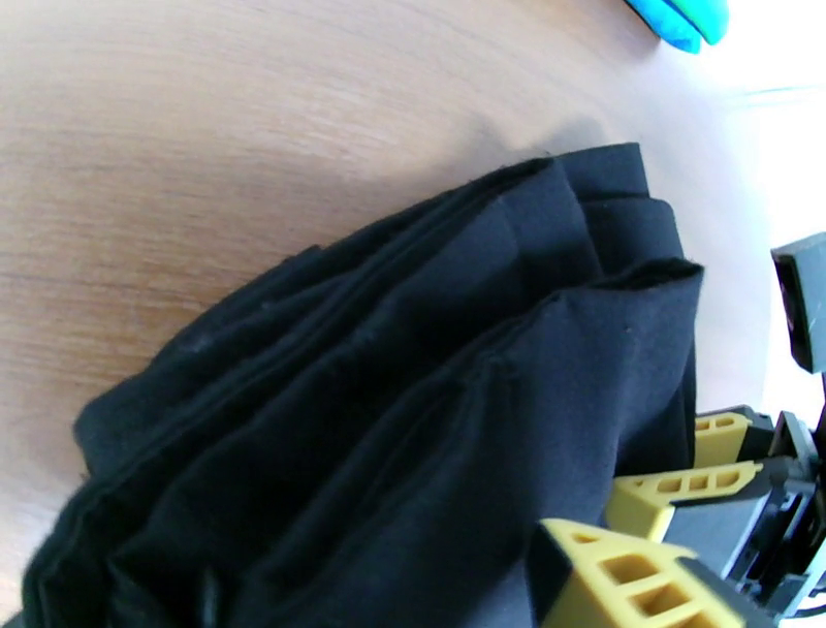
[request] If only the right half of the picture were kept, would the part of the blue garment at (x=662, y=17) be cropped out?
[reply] no
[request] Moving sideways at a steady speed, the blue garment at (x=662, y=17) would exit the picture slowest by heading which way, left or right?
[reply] left
